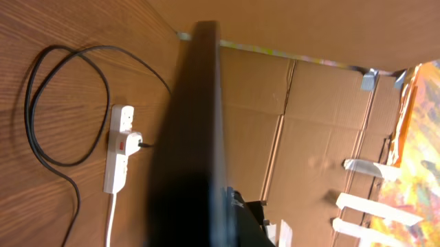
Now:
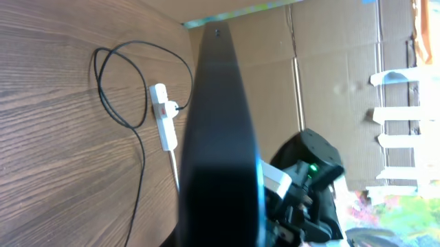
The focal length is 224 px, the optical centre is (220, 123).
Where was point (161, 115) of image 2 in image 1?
[116, 149]
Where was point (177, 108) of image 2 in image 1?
[140, 144]
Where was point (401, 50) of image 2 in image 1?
[378, 145]
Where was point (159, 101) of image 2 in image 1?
[121, 129]
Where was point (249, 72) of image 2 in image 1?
[232, 112]
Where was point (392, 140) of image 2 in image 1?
[345, 226]
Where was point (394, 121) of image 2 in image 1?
[351, 209]
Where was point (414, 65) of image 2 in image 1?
[385, 163]
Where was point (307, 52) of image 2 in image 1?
[296, 114]
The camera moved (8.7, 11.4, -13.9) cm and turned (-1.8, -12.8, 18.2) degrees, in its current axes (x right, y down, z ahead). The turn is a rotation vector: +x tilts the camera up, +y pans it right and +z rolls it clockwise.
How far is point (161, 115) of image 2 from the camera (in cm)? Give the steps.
Same point in image 1: (116, 149)
Lens distortion: small
Without the rotation = (116, 149) rotated by (1.8, 12.8, -18.2) degrees = (182, 162)
Parallax in y = 162 - 115 = 47 px
Pixels from centre = 162 - 123 = 39 px
Depth = (focal length * move down - pixels from centre * move ahead) / parallax = (224 * 11.4 - 39 * (-13.9)) / 47 = (2553.6 - (-542.1)) / 47 = 3095.7 / 47 = 65.9 cm
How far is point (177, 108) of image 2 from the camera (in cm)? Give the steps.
Same point in image 1: (140, 144)
Lens distortion: small
Without the rotation = (140, 144) rotated by (1.8, 12.8, -18.2) degrees = (201, 151)
Parallax in y = 151 - 108 = 43 px
Pixels from centre = 151 - 123 = 28 px
Depth = (focal length * move down - pixels from centre * move ahead) / parallax = (224 * 11.4 - 28 * (-13.9)) / 43 = (2553.6 - (-389.2)) / 43 = 2942.8 / 43 = 68.4 cm
